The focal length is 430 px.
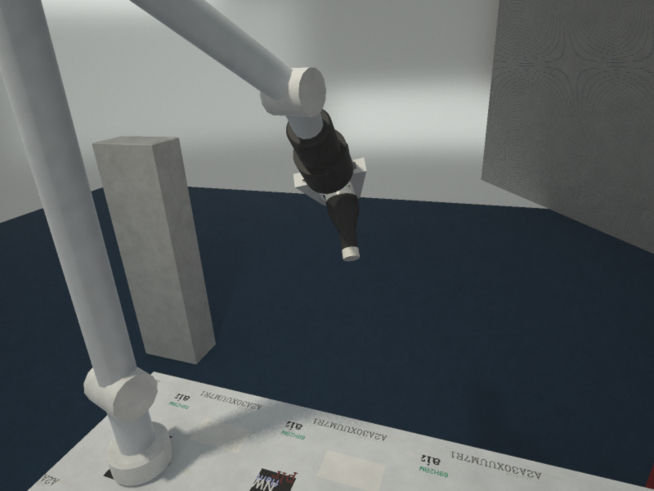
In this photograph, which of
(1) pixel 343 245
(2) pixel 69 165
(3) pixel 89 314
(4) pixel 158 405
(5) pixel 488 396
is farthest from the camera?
(5) pixel 488 396

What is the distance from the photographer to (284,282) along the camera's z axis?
2.924 meters

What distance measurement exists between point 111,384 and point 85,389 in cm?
4.6

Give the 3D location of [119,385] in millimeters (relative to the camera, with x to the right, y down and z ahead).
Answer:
(-222, 149, 459)

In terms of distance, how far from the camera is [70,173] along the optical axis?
1.251 feet

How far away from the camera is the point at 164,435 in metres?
0.530

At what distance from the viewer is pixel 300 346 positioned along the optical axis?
226.4 centimetres

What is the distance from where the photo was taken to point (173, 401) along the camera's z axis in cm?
63.2

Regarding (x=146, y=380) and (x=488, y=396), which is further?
(x=488, y=396)

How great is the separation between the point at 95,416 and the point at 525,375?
194.4 cm

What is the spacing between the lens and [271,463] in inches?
20.75

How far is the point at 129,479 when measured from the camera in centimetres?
49.9

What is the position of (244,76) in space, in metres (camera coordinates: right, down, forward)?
(-0.090, -0.183, 0.464)

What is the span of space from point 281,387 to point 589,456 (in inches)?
49.37

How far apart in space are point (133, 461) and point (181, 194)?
156.6 centimetres

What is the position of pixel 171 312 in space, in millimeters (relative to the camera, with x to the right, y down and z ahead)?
(-753, 322, 2071)

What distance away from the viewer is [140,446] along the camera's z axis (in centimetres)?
50.4

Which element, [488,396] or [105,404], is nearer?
[105,404]

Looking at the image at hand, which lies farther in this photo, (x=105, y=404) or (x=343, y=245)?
(x=343, y=245)

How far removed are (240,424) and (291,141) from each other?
391 mm

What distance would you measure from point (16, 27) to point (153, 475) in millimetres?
477

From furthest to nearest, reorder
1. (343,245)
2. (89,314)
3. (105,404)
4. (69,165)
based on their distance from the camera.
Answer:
(343,245)
(105,404)
(89,314)
(69,165)

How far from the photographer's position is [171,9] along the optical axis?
0.393 m
